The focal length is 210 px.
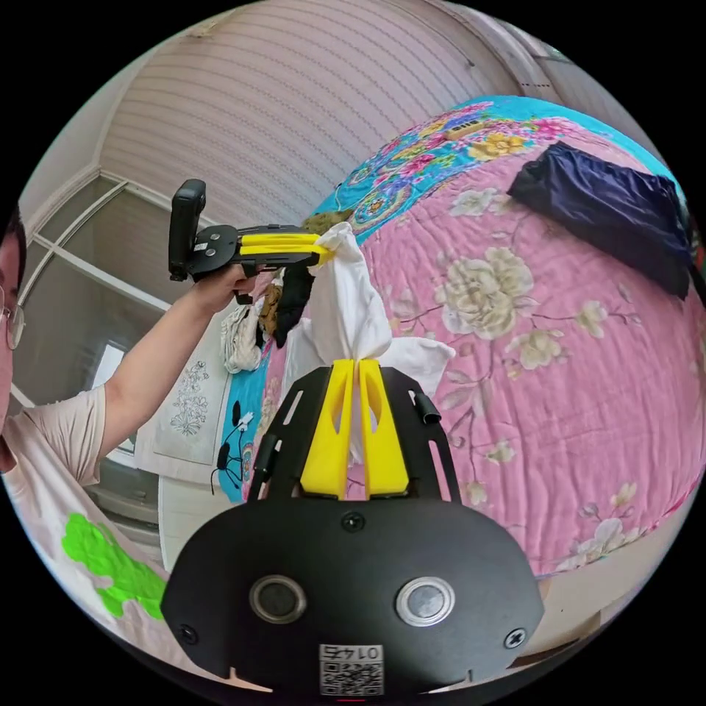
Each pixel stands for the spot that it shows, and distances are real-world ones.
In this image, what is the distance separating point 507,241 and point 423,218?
0.277 m

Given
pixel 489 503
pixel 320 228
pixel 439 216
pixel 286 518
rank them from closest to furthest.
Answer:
pixel 286 518 → pixel 489 503 → pixel 439 216 → pixel 320 228

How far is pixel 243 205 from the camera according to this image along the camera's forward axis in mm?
1413

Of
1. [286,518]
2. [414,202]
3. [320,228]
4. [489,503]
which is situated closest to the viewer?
[286,518]

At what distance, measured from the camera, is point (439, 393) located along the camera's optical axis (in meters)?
0.319

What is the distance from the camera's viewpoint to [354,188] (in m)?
1.008

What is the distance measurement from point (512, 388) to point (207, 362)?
146.2cm

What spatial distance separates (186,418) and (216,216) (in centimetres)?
183.6

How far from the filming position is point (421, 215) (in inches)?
19.81

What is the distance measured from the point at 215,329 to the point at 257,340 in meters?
0.456

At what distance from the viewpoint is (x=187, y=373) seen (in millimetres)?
1027

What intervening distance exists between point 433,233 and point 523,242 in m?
0.230

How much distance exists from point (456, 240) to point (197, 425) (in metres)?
1.448

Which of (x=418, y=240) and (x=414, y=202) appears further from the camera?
(x=414, y=202)

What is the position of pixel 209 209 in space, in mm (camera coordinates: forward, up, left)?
(1359, 1443, 1371)

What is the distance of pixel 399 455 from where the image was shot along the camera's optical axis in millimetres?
67

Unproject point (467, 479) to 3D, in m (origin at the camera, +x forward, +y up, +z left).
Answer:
(0.238, -0.169, -0.162)

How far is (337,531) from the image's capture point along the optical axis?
42 millimetres

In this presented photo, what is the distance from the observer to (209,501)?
37.61 inches

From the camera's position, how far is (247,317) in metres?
1.010

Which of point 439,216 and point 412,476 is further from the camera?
point 439,216

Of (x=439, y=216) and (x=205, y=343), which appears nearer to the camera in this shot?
(x=439, y=216)

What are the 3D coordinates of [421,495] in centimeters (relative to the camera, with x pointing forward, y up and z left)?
(5.4, -4.2, -2.1)
